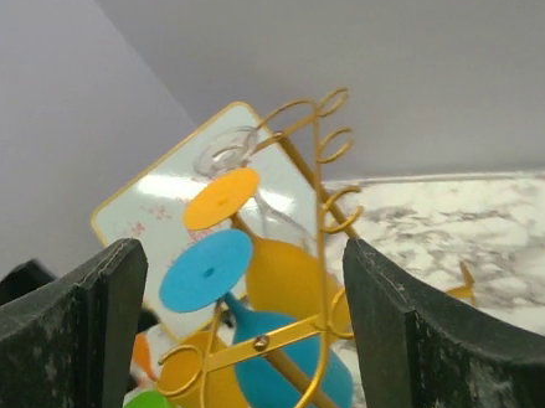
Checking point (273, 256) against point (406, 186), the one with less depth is point (273, 256).
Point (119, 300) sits 12.2 cm from the camera.
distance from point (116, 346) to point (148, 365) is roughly 63.1 cm
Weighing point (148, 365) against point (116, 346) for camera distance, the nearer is point (116, 346).
